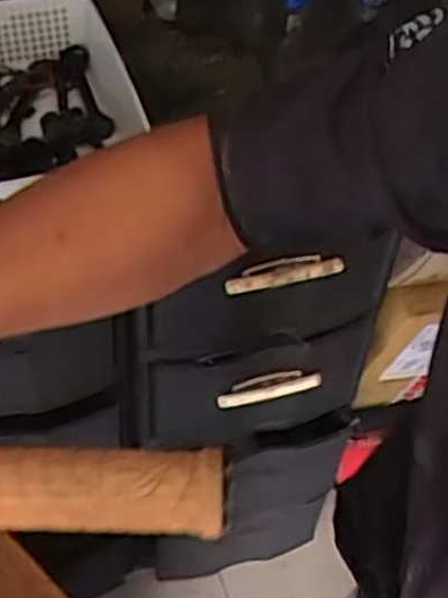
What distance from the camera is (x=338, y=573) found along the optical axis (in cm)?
148.3

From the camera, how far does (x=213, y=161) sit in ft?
1.367

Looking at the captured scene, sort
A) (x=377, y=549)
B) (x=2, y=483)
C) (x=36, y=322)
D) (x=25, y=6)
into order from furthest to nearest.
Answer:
(x=25, y=6) → (x=377, y=549) → (x=36, y=322) → (x=2, y=483)

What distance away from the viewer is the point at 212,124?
16.74 inches

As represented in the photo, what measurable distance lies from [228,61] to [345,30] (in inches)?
7.27

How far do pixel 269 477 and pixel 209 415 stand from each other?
0.196 m

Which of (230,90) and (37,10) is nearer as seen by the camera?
(37,10)

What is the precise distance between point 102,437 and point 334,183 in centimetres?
68.7

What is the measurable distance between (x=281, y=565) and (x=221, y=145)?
1.170m

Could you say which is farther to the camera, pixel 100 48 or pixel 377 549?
pixel 100 48

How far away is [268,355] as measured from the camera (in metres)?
1.066

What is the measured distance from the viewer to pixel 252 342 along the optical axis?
104.5 cm

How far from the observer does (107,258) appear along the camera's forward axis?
0.396 m

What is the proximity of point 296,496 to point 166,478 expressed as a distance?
1011mm

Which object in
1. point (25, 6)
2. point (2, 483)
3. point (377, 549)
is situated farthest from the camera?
point (25, 6)

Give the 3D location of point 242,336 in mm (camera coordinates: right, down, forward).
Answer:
(22, 46, 1037)

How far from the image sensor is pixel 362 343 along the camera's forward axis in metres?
1.137

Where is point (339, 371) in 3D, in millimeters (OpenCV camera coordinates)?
(158, 100, 1163)

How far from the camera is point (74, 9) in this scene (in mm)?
935

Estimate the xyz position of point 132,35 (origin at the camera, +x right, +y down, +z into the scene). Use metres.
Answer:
(-0.115, -0.327, 1.038)

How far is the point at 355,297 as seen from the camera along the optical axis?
106.4 cm

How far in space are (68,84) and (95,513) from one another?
70.1 cm

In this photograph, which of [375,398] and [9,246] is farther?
[375,398]
